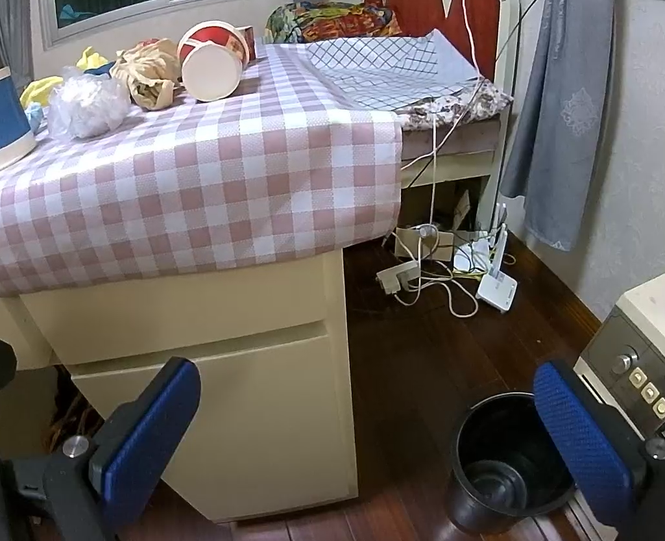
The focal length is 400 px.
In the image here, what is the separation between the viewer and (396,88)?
3.823 feet

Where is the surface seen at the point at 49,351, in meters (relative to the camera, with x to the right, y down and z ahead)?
(-0.273, 0.081, 0.303)

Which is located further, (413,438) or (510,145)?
(510,145)

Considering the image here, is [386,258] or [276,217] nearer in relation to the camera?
[276,217]

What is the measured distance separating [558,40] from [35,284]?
3.129 ft

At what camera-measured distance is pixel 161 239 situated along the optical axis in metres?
0.25

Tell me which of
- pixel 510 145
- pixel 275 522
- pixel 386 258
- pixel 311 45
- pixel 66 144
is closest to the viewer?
pixel 66 144

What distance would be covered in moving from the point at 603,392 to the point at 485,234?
34.67 inches

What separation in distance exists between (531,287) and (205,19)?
2.26 metres

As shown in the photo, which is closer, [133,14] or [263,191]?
[263,191]

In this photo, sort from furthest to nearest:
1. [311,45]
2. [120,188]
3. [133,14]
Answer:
[133,14]
[311,45]
[120,188]

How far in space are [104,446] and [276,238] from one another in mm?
204

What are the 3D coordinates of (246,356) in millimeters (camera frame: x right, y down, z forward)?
(-79, 79, 354)

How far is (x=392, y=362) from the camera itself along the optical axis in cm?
100.1

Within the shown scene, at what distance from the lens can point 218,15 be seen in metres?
1.96

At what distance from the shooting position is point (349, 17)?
1.54 meters

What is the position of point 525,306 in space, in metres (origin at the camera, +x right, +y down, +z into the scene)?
(0.590, 0.117, 1.114)

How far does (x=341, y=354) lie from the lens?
15.48 inches

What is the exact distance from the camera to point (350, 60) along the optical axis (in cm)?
148.9

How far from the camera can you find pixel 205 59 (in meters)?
0.27

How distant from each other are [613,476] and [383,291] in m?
1.15

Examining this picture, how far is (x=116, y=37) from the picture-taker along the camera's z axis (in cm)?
182.3

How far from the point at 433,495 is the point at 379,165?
729mm
